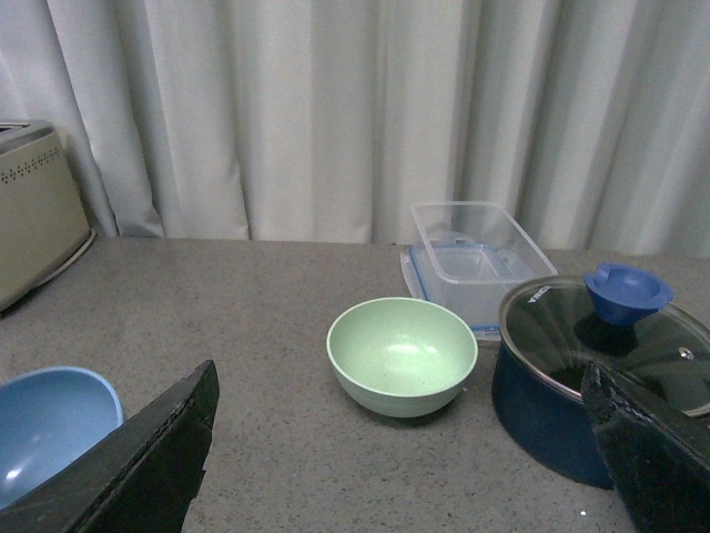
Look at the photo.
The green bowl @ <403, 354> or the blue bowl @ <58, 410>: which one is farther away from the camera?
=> green bowl
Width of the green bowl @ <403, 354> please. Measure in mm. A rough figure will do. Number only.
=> 129
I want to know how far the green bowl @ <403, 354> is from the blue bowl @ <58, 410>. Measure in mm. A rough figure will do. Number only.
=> 301
